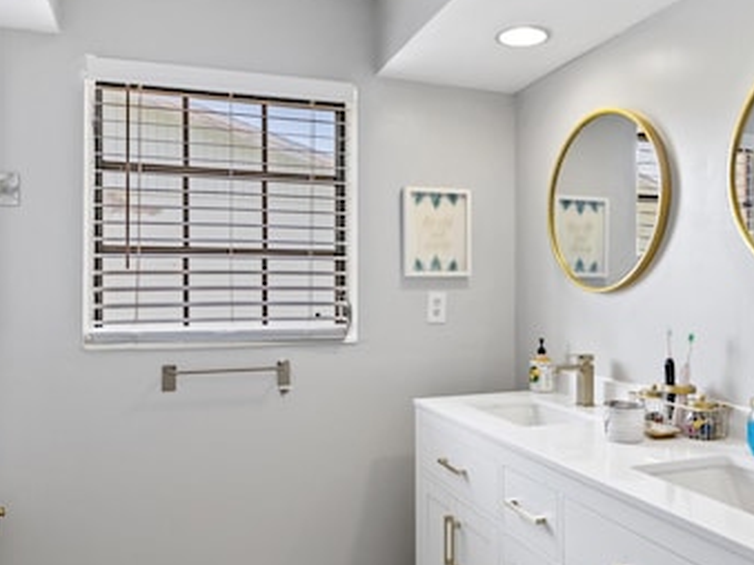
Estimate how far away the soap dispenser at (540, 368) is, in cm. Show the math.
Opposite edges: (542, 337), (541, 392)
True span ≈ 19.2 cm
Apparent span = √((542 − 541)² + (392 − 337)²) = 55 px
Focal length ≈ 700 px
Distance from the camera = focal length × true span ÷ apparent span = 700 × 19.2 ÷ 55 = 244.4 cm
